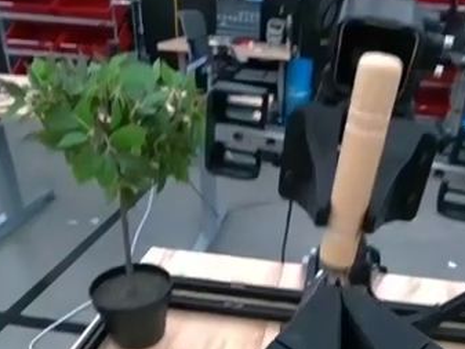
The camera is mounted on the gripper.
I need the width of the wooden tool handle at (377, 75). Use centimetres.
1.6 cm
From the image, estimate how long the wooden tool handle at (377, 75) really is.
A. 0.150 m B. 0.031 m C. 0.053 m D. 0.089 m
D.
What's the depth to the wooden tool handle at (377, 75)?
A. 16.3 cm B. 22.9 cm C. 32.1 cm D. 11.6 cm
A.
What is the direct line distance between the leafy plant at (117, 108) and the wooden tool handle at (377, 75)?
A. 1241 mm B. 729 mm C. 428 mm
C.
